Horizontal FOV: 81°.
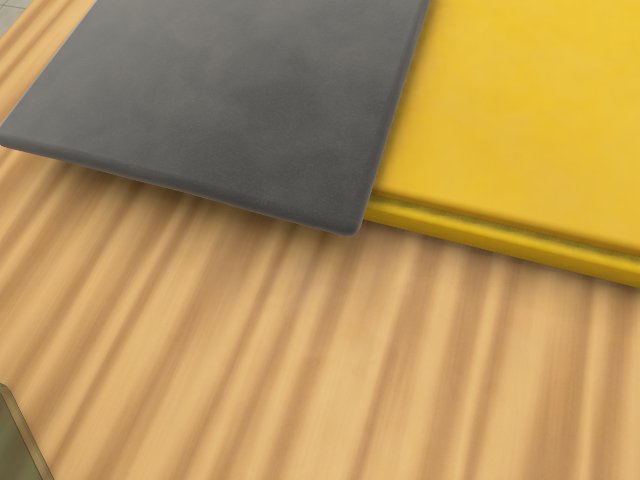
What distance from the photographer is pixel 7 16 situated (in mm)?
1780

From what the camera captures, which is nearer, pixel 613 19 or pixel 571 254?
pixel 571 254

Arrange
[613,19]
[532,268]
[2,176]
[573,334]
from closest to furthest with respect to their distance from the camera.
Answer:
1. [573,334]
2. [532,268]
3. [613,19]
4. [2,176]

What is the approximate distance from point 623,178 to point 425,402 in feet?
0.790

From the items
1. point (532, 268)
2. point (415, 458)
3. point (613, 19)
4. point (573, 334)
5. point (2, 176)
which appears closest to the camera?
point (415, 458)

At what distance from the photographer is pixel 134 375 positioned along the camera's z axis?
0.332 metres

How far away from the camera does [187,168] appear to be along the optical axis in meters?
0.321

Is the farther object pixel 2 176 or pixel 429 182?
pixel 2 176

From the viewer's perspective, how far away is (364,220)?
1.206 feet

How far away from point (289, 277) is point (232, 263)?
0.194ft

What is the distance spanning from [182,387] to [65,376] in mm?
112

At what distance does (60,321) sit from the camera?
1.179 ft

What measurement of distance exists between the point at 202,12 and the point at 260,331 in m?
0.337

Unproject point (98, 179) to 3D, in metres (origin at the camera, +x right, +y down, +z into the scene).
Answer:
(-0.250, -0.068, 0.420)

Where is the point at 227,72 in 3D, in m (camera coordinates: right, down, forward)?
(-0.088, -0.160, 0.356)

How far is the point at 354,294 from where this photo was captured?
0.340m

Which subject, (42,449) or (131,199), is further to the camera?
(131,199)

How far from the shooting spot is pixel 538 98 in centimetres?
33.8

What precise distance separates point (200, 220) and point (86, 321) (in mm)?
143

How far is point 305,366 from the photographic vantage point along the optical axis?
0.320 m

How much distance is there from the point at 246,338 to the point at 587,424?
27.9cm

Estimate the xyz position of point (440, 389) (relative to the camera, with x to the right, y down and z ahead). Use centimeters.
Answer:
(9.8, 12.1, 30.3)

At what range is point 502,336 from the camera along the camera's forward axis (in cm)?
31.4
